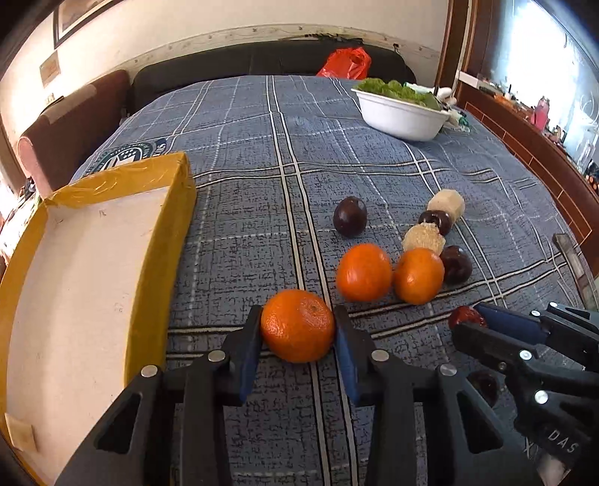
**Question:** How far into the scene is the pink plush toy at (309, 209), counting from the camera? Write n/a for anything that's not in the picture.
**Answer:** n/a

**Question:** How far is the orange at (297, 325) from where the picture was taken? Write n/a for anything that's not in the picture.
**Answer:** 0.099 m.

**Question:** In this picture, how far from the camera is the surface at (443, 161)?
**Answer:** 0.255 m.

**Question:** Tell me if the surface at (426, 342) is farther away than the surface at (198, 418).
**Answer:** Yep.

